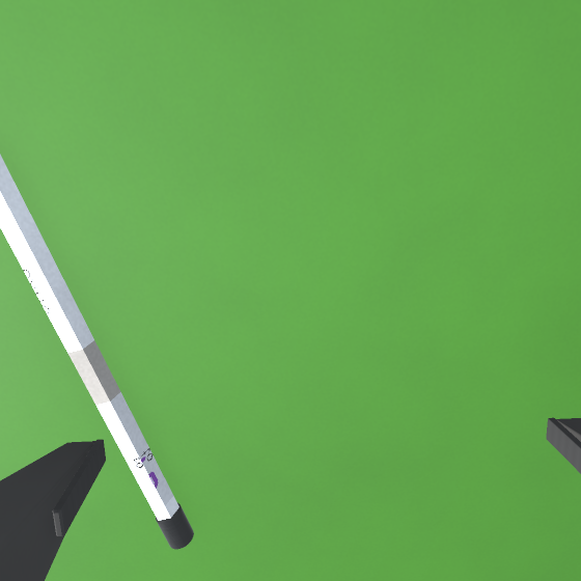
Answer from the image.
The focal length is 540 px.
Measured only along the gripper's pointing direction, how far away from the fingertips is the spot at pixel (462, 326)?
Still 0.014 m.

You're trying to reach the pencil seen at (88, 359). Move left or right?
left

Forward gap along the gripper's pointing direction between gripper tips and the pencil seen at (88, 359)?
0.010 m from the fingertips.

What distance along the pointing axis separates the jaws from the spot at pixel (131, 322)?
About 0.015 m, forward only.

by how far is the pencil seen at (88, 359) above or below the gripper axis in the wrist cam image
Nudge it 0.014 m up.

